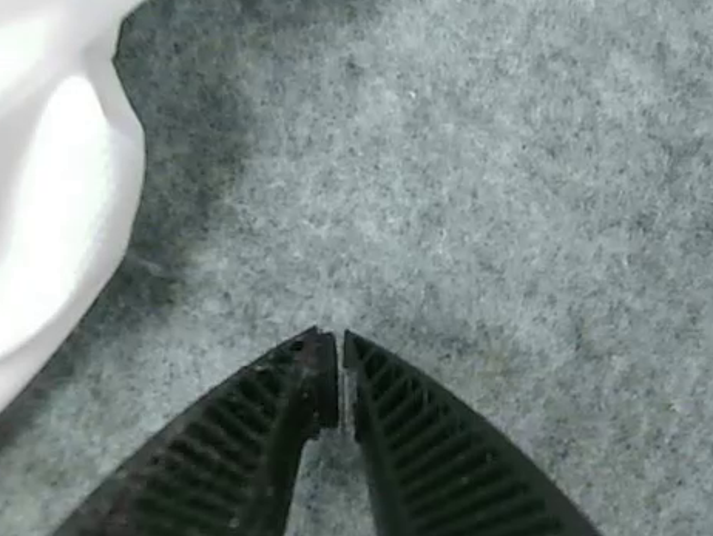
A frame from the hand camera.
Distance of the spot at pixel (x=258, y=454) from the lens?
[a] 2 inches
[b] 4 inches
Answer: b
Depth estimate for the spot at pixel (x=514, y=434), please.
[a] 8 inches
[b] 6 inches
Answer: b
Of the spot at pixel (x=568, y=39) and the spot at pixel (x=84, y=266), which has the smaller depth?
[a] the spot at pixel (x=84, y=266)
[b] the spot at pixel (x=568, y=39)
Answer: a
